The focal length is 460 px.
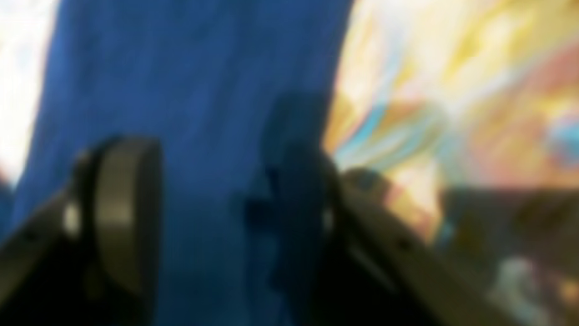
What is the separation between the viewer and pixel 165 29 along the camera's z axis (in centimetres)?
17.2

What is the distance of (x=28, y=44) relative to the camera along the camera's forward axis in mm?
207

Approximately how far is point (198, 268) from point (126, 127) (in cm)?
6.2

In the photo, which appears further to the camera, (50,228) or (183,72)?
(183,72)

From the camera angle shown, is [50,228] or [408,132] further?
[408,132]

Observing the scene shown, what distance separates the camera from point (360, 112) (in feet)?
0.579

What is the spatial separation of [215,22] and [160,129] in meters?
0.044

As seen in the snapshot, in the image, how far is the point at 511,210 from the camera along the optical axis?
167mm

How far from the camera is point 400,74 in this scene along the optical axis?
174 mm

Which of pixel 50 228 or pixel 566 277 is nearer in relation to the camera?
pixel 50 228

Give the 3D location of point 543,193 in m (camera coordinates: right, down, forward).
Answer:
(0.082, 0.011, 0.165)

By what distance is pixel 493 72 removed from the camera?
0.169 meters

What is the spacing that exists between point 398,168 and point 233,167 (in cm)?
5.9

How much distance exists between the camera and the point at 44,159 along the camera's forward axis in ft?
0.608

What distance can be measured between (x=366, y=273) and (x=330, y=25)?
0.112 meters

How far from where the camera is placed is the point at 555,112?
16.5 cm

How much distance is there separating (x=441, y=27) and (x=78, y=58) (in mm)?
138

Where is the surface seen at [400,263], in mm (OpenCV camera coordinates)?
(18, 17, 78)

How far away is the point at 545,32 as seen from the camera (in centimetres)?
16.6

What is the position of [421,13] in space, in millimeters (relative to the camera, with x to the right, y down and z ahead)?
(44, -51, 173)
